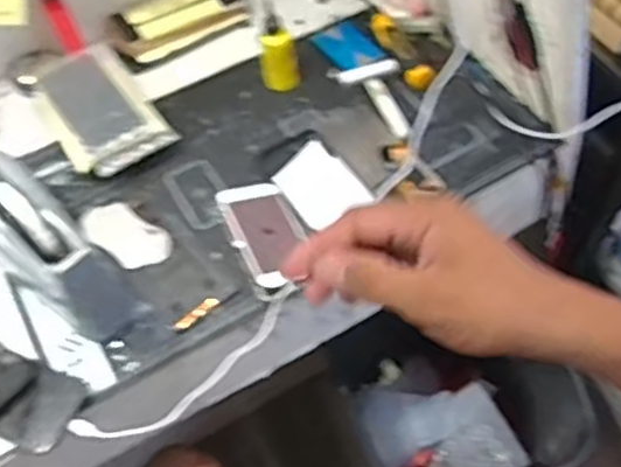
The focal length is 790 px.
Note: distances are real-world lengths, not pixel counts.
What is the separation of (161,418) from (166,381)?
0.036 metres

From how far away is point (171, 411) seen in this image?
30.59 inches

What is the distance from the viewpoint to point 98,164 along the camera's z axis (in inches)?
35.30

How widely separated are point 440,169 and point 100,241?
379mm

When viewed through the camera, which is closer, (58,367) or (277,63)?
(58,367)

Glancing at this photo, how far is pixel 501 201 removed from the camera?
0.922 m

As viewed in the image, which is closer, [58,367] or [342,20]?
[58,367]

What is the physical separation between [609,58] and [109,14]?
748 millimetres

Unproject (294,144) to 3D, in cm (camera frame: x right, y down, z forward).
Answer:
(-1.7, -10.5, 92.9)

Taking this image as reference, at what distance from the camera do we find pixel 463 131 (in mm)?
913

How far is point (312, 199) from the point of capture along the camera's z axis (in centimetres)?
86.7

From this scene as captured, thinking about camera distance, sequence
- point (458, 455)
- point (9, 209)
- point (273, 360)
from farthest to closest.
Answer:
point (458, 455) → point (273, 360) → point (9, 209)

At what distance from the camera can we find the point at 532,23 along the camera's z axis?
822mm

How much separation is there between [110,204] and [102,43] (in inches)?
10.04

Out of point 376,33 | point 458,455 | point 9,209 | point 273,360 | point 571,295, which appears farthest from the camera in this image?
point 458,455

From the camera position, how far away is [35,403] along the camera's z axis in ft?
3.336

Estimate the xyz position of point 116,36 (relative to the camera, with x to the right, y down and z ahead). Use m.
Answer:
(-0.242, -0.248, 1.025)

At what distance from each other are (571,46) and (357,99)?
0.267 meters

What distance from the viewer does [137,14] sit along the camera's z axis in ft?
3.356

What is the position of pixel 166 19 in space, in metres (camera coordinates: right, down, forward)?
(-0.180, -0.271, 1.021)

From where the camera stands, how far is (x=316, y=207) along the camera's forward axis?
0.861 meters

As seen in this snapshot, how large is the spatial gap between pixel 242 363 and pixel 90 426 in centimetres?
18.1

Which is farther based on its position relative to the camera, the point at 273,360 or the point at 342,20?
the point at 342,20
